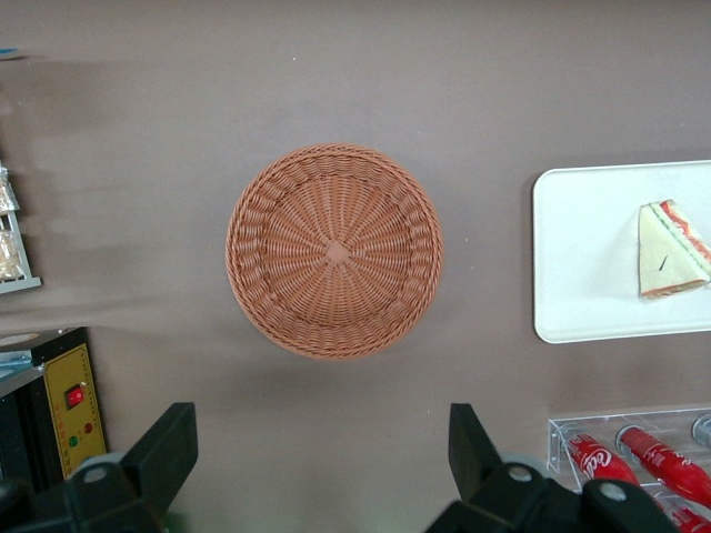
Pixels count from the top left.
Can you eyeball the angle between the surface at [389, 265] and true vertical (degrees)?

~87 deg

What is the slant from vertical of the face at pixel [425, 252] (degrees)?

~34 deg

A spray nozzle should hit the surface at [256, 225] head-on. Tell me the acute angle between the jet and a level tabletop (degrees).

~41 deg

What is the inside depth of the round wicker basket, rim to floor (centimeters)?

~4.7 cm

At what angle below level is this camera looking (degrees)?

~83 deg

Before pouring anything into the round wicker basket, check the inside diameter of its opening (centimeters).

~27.3 cm

